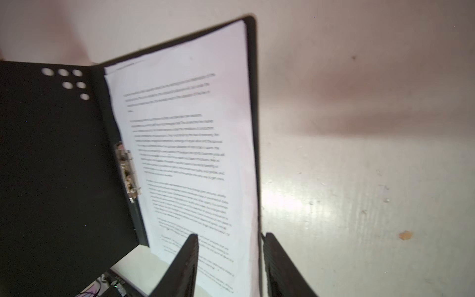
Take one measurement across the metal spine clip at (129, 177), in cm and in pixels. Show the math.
True span ≈ 9.5 cm
Opposite edges: (120, 141), (135, 199)
Span in pixels = √((135 - 120)² + (199 - 141)²) = 60 px
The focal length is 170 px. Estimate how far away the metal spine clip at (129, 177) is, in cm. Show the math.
Distance from the camera = focal length · true span / span in pixels = 170 · 9.5 / 60 = 26.9 cm
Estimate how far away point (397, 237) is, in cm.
11.8
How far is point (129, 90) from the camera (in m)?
0.212
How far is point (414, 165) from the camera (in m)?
0.102
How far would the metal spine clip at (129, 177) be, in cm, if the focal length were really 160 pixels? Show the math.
Distance from the camera = focal length · true span / span in pixels = 160 · 9.5 / 60 = 25.3 cm
